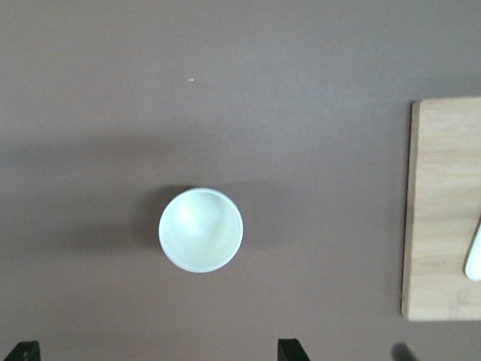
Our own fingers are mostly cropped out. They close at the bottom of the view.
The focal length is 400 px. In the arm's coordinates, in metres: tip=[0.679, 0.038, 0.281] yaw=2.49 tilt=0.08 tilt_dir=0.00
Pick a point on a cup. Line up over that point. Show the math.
Cup: pixel (199, 231)
Spot straight below the gripper: (188, 213)
Error right in the image ≈ 0.012 m
Error up in the image ≈ -0.020 m
Image right, in the arm's axes = (cos(yaw), sin(yaw)) = (cos(2.49), sin(2.49)) = (-0.795, 0.606)
Image up, in the arm's axes = (-sin(yaw), cos(yaw)) = (-0.606, -0.795)
Move = error right × image right + error up × image up = 0.012 × (-0.795, 0.606) + (-0.020) × (-0.606, -0.795) = (0.003, 0.023) m
New position = tip + move = (0.679, 0.038) + (0.003, 0.023) = (0.682, 0.061) m
Length of the move = √(0.003² + 0.023²) = 0.023 m
Already lined up (within 0.02 m)? 0.023 ≥ 0.02, so no
